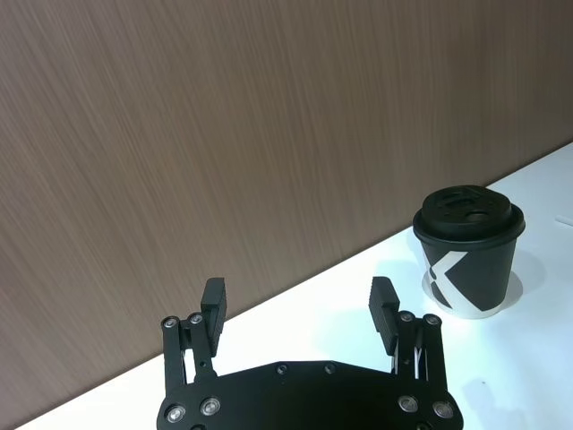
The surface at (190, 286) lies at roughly 15.6 in from the camera.
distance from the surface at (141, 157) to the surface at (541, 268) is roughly 16.7 in
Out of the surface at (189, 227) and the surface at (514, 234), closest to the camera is the surface at (514, 234).
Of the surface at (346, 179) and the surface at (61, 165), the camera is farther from the surface at (346, 179).
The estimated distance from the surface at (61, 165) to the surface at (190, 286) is 7.0 in.
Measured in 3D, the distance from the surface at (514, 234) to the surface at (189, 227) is 11.9 in.
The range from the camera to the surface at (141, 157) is 13.2 in.
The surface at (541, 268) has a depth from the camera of 14.5 in.
